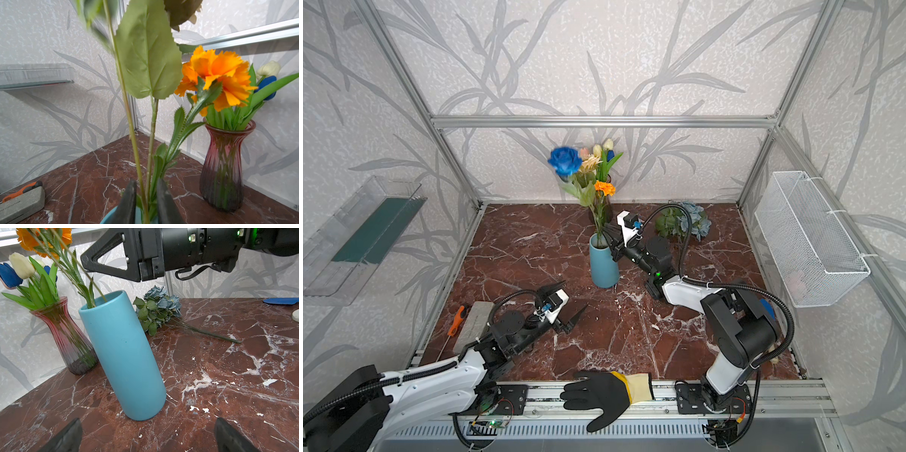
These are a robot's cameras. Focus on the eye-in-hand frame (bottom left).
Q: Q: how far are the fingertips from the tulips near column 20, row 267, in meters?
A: 0.384 meters
